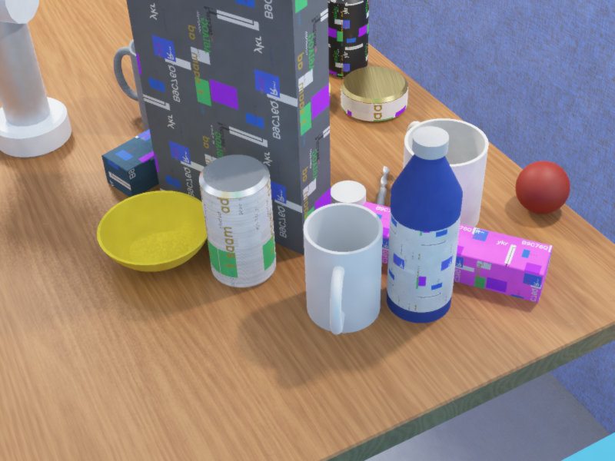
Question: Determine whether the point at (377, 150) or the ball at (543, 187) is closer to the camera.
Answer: Should be the ball at (543, 187).

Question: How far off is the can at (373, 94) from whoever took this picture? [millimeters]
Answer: That's 1070 mm.

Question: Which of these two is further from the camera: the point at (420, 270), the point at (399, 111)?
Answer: Farther: the point at (399, 111)

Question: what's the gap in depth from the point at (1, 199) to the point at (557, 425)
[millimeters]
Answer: Roughly 662 mm.

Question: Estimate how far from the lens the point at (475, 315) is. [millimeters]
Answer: Maybe 832 mm.

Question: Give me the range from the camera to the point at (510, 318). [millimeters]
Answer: It's roughly 828 mm from the lens.

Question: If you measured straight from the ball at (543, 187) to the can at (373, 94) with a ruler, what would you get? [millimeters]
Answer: About 262 mm.

